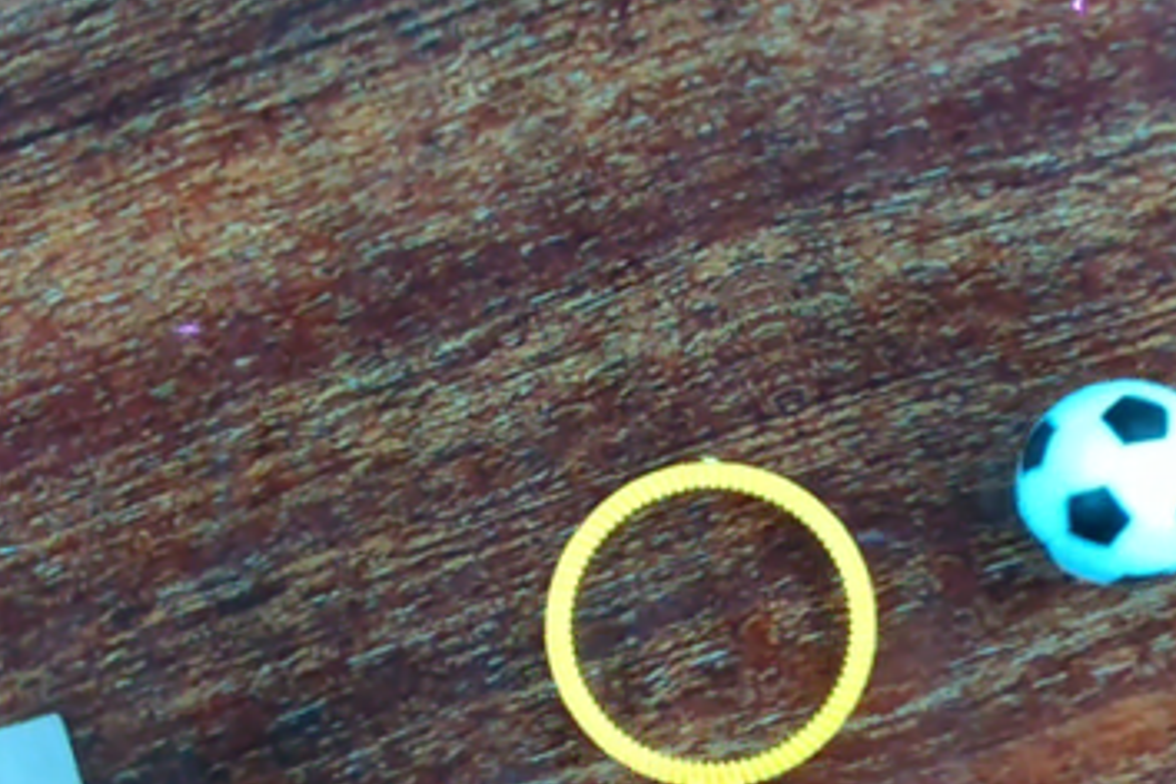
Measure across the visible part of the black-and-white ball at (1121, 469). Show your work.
True size ~ 3.1 cm
Edges: (1109, 385), (1138, 575)
Apparent size = sqrt((1138 - 1109)**2 + (575 - 385)**2) = 192 px
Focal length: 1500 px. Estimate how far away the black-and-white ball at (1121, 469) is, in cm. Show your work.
Distance from the camera = focal length * true size / apparent size = 1500 * 3.1 / 192 = 24.2 cm
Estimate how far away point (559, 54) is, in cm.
27.1
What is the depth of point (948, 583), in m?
0.271
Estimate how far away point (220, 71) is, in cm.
27.0
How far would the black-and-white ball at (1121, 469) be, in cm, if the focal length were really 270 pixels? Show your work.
Distance from the camera = focal length * true size / apparent size = 270 * 3.1 / 192 = 4.4 cm
